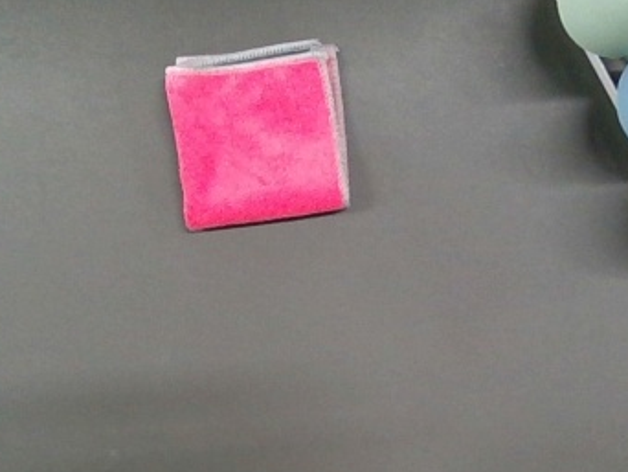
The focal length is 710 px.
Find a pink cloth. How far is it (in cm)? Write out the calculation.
Location: (257, 114)
Opposite edges: (248, 52), (271, 219)
Apparent size = sqrt((271 - 248)^2 + (219 - 52)^2) = 169 px
Actual size ≈ 12.0 cm
Distance = focal length * actual size / apparent size = 710 * 12.0 / 169 = 50.4 cm
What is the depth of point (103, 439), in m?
0.57
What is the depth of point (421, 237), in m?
0.54
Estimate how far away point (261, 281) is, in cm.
54.5
